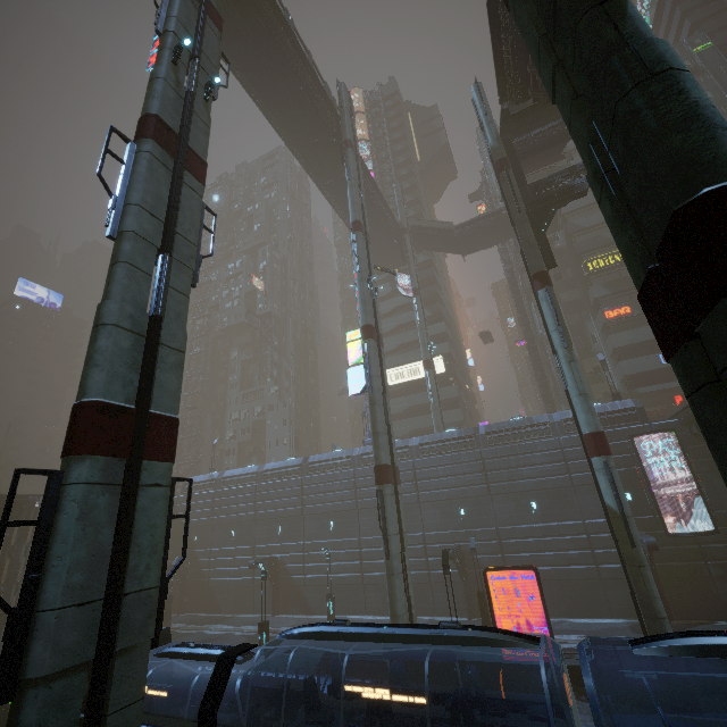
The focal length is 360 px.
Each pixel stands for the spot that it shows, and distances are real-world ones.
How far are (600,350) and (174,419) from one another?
1738 inches

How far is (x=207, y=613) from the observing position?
3697 centimetres

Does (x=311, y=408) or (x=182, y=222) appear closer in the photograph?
(x=182, y=222)

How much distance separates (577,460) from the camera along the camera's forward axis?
27.5 meters

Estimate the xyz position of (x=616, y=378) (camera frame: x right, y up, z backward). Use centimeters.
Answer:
(2697, -164, -3878)

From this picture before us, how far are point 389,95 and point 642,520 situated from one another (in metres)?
76.7

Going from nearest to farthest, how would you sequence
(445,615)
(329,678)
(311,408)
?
(329,678) → (445,615) → (311,408)

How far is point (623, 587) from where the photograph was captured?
24.1 meters

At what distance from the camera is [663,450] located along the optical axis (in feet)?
83.0

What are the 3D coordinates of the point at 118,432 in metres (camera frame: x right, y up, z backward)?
(-5.14, -1.44, -7.63)

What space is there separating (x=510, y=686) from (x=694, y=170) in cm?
1915

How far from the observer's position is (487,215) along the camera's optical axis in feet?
141

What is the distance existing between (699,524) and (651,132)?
2951 cm

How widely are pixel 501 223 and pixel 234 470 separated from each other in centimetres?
4291

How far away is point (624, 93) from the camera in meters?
4.48

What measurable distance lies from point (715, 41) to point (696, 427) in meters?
57.2

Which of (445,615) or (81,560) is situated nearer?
(81,560)

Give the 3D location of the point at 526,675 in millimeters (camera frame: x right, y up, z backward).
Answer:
(6755, -12921, -15062)

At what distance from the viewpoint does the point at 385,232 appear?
47.1 meters

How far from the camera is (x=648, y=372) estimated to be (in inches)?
1396

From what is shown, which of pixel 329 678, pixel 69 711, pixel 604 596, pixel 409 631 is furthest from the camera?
pixel 604 596

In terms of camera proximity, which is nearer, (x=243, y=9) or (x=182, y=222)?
(x=182, y=222)

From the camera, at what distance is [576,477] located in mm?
27000
